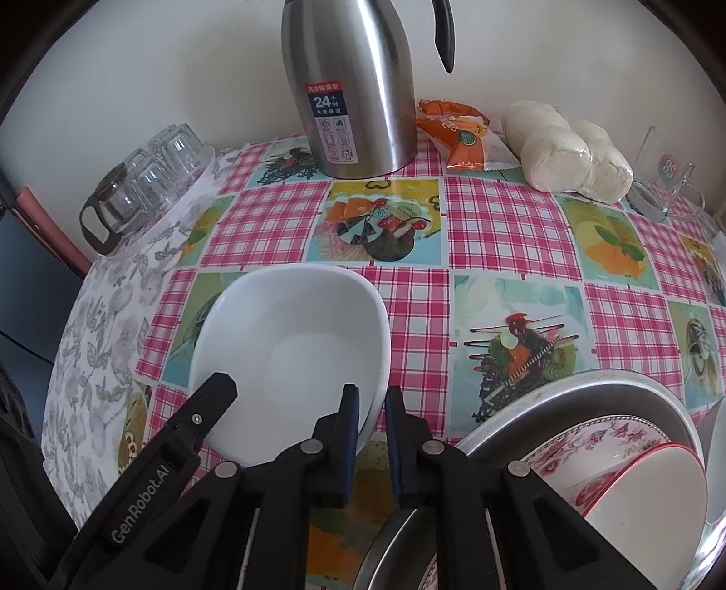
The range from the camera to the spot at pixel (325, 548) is 13.4 centimeters.
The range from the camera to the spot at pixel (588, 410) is 9.8 centimeters.
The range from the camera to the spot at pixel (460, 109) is 26.0 centimeters.
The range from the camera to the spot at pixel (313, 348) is 18.6 centimeters.
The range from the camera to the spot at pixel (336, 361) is 18.0 centimeters.
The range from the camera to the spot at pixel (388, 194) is 25.7 centimeters.
